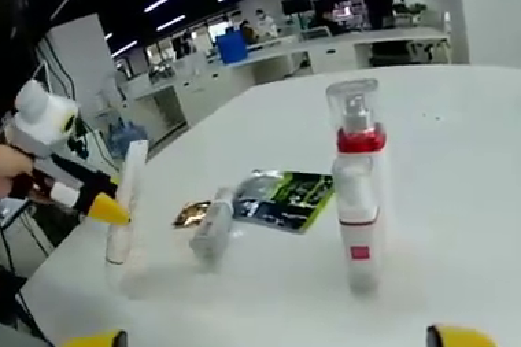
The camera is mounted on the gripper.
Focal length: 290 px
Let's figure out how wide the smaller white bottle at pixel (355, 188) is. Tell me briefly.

2.7 cm, roughly.

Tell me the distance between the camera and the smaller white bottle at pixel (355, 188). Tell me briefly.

That's 19.1 cm.

